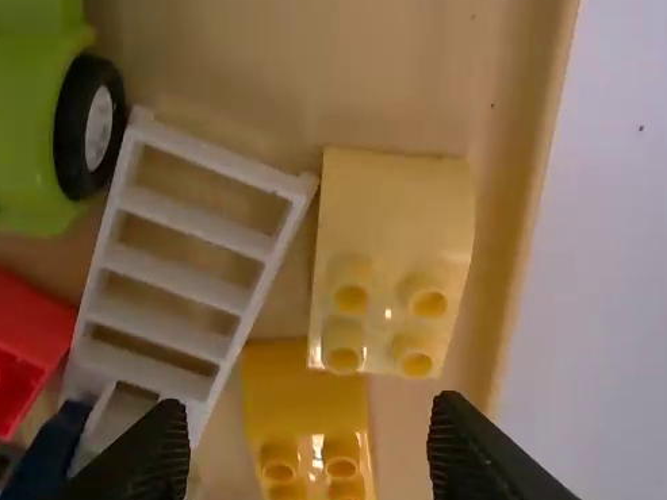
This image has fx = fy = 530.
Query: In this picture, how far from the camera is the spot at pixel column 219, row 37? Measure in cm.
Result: 10.6 cm
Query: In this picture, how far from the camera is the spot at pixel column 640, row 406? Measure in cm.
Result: 16.2 cm
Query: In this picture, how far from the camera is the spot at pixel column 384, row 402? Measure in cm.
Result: 15.7 cm
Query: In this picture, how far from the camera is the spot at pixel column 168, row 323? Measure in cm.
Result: 13.0 cm
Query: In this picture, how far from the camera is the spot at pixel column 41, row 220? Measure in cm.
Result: 9.9 cm
